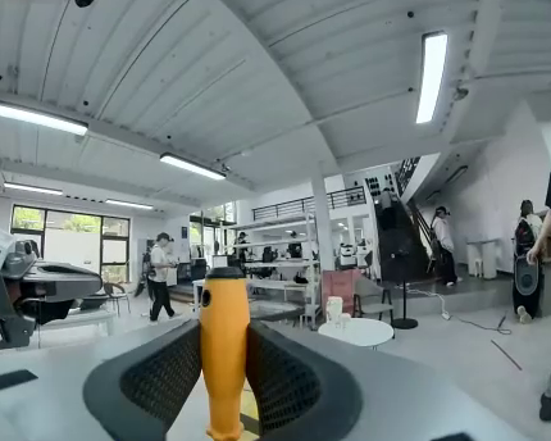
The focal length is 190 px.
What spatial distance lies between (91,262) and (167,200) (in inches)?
126.98

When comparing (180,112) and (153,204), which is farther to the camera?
(153,204)

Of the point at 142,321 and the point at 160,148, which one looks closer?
the point at 160,148

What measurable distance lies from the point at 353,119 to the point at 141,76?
8.684ft

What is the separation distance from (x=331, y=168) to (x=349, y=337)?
10.799ft

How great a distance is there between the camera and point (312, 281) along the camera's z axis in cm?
317.4

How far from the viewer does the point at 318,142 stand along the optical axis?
3.185 meters

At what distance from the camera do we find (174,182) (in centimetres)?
402.6

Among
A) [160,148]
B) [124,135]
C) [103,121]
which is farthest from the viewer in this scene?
[160,148]

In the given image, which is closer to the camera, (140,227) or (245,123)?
(245,123)

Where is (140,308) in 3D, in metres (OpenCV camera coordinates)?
(-3.180, 2.177, 3.679)

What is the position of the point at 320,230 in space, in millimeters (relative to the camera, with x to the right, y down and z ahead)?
(869, 179, 3784)

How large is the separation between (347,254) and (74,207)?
10048 millimetres

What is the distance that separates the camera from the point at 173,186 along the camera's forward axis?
420.8 centimetres

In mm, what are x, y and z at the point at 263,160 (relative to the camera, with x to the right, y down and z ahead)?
(-204, -1124, 3619)

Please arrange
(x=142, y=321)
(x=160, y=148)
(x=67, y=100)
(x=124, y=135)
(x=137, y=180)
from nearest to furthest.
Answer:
(x=67, y=100)
(x=124, y=135)
(x=160, y=148)
(x=142, y=321)
(x=137, y=180)

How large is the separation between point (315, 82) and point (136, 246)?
6166 millimetres

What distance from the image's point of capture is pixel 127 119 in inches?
71.85

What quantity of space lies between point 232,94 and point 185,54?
0.690m

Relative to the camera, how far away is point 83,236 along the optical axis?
13.162 feet

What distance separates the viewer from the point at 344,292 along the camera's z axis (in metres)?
3.189

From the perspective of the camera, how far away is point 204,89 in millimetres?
1741

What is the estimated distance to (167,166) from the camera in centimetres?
320.1
